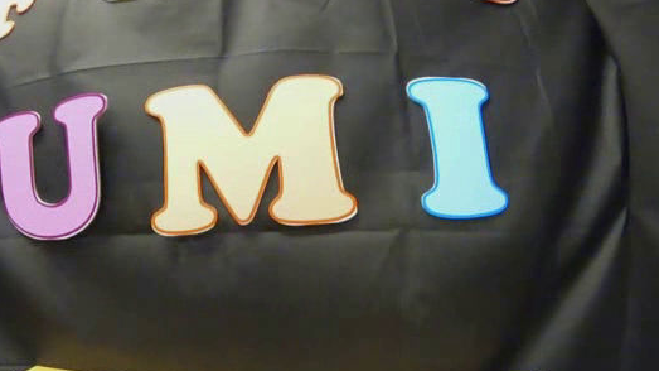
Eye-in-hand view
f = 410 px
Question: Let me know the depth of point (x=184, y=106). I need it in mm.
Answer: 739 millimeters

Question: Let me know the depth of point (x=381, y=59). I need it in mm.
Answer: 801 millimeters

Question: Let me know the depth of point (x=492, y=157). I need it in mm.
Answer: 787 millimeters

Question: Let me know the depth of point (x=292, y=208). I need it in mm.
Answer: 733 millimeters

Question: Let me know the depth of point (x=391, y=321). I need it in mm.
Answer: 730 millimeters

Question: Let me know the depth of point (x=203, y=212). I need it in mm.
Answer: 719 millimeters

